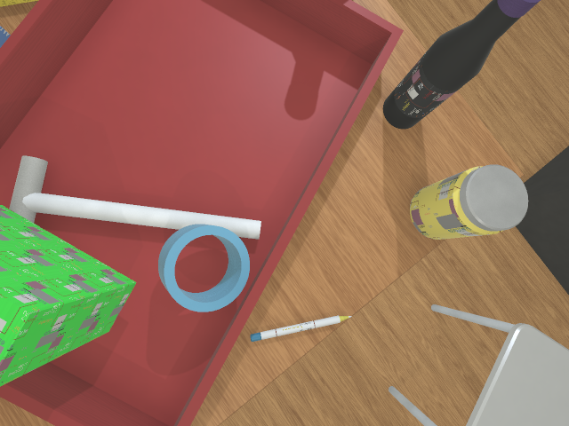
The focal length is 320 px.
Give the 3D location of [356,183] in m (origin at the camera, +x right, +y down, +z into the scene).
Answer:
(0.106, -0.044, 0.474)

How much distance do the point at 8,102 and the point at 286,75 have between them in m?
0.362

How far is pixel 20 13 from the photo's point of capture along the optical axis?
0.456m

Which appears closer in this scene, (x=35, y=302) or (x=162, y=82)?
(x=35, y=302)

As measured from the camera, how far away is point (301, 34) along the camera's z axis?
495mm

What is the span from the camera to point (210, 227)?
36.3cm

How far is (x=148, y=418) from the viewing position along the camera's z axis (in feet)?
1.290

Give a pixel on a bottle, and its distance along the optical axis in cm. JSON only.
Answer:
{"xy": [451, 62], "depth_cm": 34.6}

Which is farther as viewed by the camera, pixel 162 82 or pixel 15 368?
pixel 162 82

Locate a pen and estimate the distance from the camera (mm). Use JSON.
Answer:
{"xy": [297, 327], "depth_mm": 428}

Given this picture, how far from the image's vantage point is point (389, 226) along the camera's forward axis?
47.0cm

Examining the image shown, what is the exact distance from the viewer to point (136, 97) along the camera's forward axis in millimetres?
454

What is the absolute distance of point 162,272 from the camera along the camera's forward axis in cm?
35.2

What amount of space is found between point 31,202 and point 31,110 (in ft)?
0.446

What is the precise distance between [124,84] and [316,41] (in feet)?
0.945

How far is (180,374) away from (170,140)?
31.0 cm

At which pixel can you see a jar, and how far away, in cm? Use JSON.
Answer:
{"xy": [470, 203], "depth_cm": 35.0}

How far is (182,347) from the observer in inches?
16.36

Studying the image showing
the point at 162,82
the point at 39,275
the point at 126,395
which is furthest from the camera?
the point at 162,82

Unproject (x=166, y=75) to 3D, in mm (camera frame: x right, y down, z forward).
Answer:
(-169, -197, 463)
